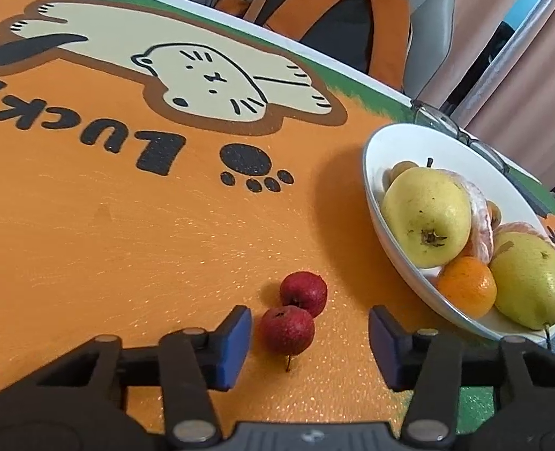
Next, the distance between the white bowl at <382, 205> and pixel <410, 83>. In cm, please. 56
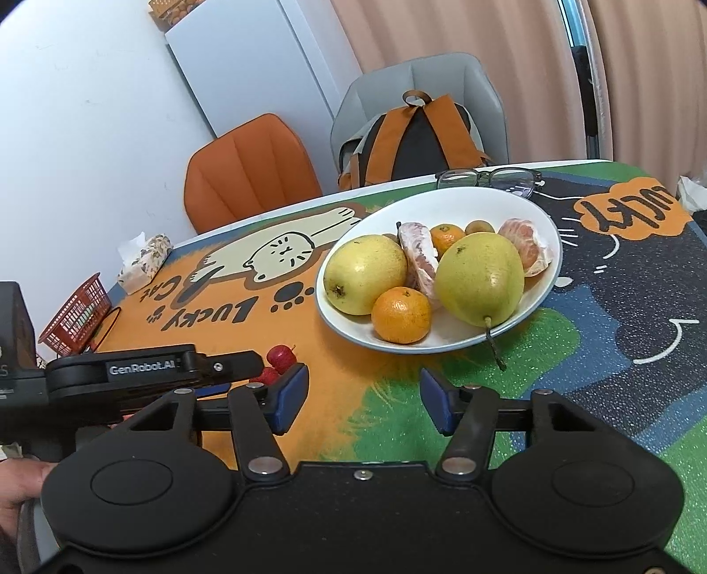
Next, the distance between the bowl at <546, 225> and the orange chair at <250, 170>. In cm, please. 106
